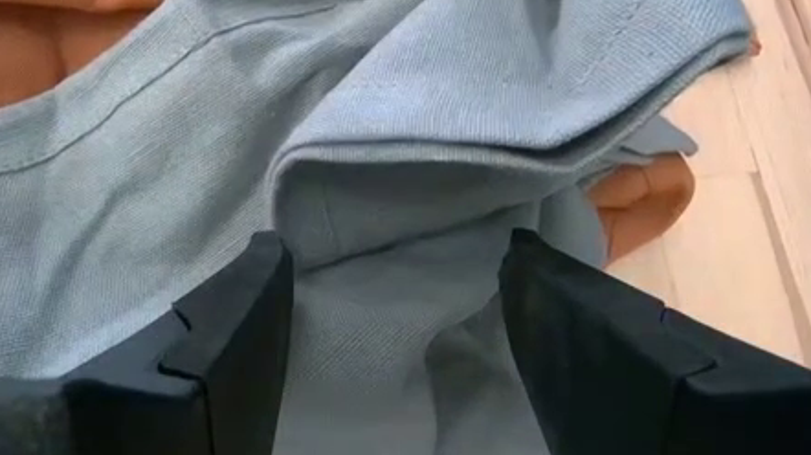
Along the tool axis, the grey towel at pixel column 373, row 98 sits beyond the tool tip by 8 mm.
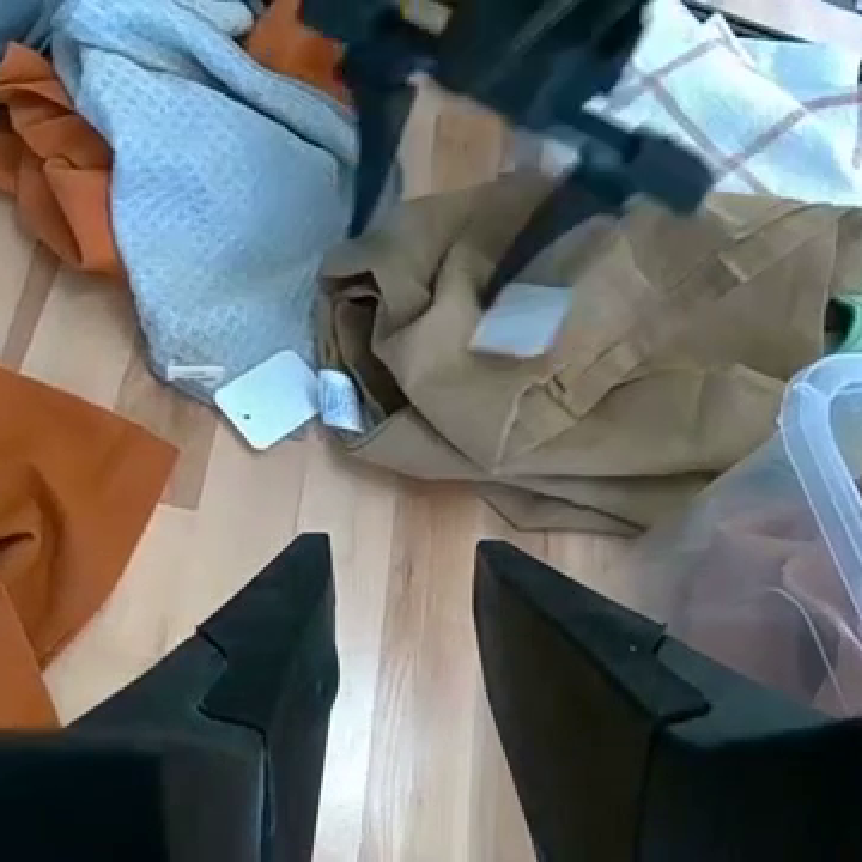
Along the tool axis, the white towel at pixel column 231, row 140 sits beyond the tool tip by 288 mm.
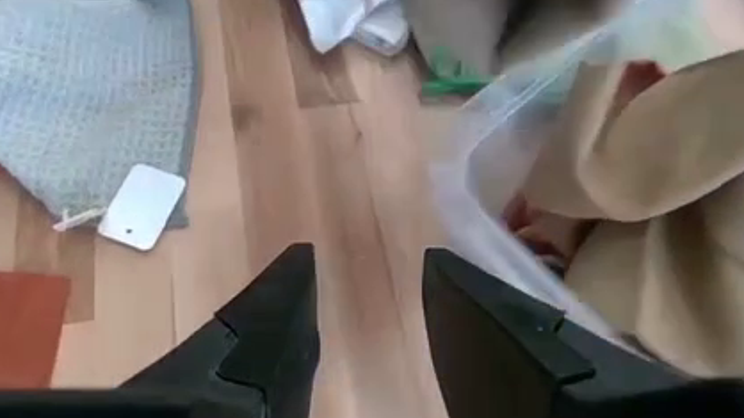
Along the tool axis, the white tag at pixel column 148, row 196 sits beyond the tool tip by 219 mm.
